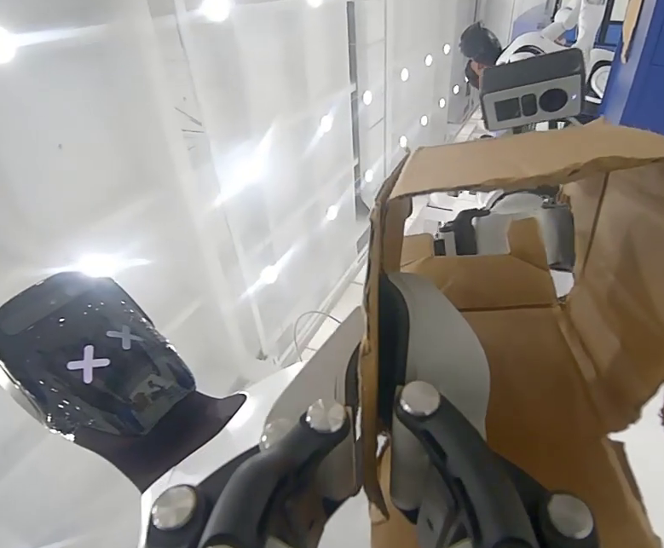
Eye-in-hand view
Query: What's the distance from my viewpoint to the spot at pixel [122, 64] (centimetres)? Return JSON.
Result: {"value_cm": 327.3}
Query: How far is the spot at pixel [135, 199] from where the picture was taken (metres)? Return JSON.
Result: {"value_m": 3.503}
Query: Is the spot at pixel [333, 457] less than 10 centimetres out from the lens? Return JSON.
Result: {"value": true}
